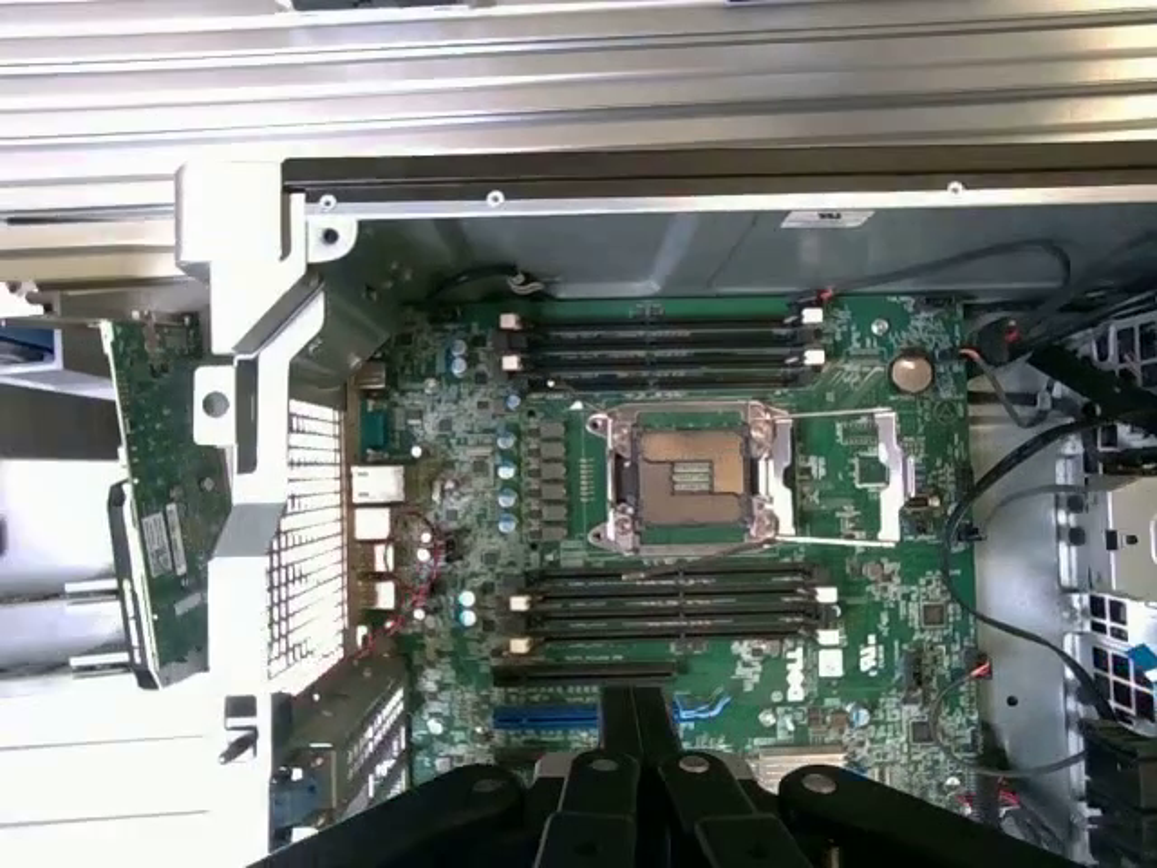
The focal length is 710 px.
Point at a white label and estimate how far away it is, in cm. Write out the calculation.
Pixel: (158, 545)
Opposite edges: (152, 513), (161, 574)
Span in pixels = sqrt((161 - 152)^2 + (574 - 513)^2) = 62 px
Physical span: about 2.6 cm
Depth = focal length * physical span / span in pixels = 710 * 2.6 / 62 = 29.8 cm
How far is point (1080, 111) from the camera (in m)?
0.375
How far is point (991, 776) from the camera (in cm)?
35.3
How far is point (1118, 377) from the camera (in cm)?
33.1
